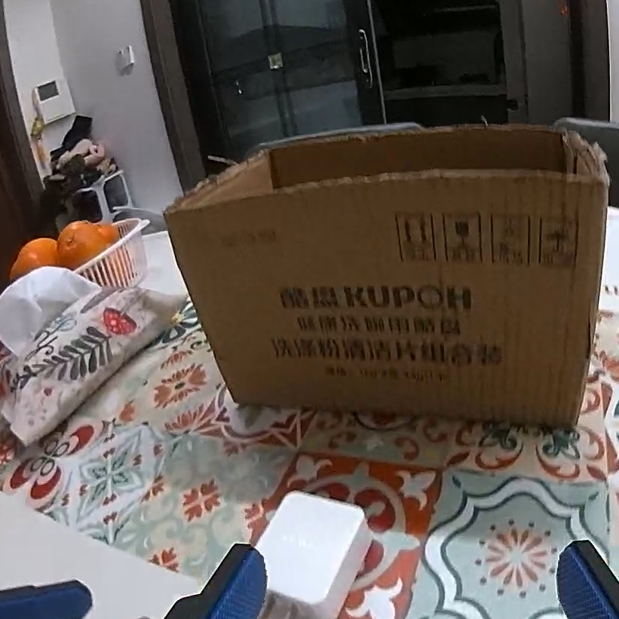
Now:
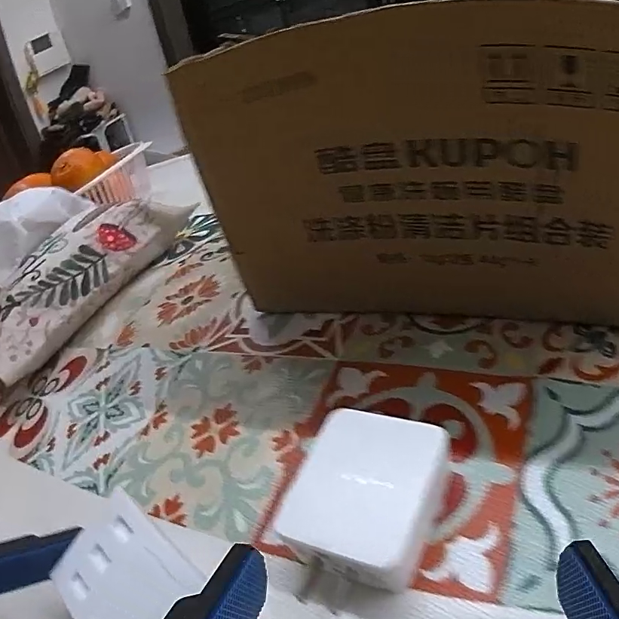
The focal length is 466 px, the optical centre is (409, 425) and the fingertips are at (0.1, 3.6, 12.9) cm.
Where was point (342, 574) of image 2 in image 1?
[288, 609]
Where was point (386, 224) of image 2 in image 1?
[332, 346]
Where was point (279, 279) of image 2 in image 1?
[252, 380]
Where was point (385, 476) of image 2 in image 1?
[320, 542]
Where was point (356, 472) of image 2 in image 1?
[301, 537]
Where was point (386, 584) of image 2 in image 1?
[319, 618]
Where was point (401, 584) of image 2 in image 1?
[329, 618]
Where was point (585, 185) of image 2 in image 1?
[479, 319]
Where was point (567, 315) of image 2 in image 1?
[477, 415]
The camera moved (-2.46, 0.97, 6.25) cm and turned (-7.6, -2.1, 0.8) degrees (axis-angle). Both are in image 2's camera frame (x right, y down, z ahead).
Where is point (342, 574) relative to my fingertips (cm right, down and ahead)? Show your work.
In image 1: (288, 609)
Lens distortion: too large to triangulate
Depth by eye ≈ 14.6 cm
Right of the camera ≈ -2.2 cm
Down from the camera ≈ 4.9 cm
From the fingertips = (right, down, depth) - fingertips = (-2.2, 4.9, 14.6) - (0.1, 3.6, 12.9) = (-2.3, 1.3, 1.7) cm
If I closed now, would that point be between the fingertips? maybe
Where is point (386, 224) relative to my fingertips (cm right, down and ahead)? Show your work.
In image 1: (332, 346)
Lens distortion: too large to triangulate
Depth by eye ≈ 18.7 cm
Right of the camera ≈ -1.0 cm
Down from the camera ≈ -8.7 cm
From the fingertips = (right, down, depth) - fingertips = (-1.0, -8.7, 18.7) - (0.1, 3.6, 12.9) = (-1.1, -12.3, 5.8) cm
If I closed now, would that point be between the fingertips? no
